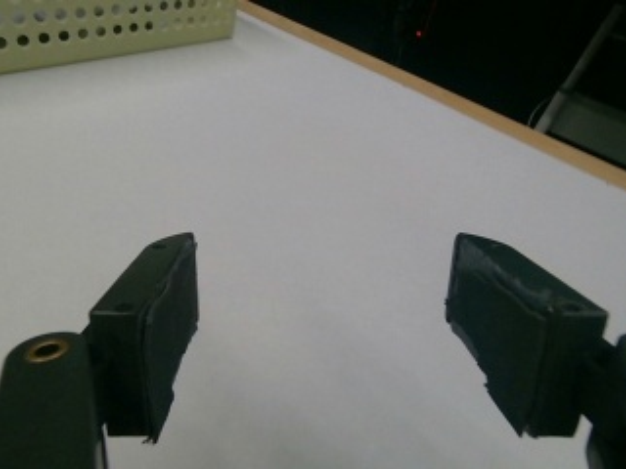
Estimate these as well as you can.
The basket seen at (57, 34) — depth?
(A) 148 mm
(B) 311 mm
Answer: B
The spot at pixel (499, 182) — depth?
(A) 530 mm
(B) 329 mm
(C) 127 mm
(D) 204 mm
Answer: B
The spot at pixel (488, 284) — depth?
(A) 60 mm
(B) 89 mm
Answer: B
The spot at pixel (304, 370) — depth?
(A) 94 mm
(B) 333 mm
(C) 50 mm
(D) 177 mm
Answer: D
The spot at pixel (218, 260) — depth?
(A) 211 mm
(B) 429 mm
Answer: A
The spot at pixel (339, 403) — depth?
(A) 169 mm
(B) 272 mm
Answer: A
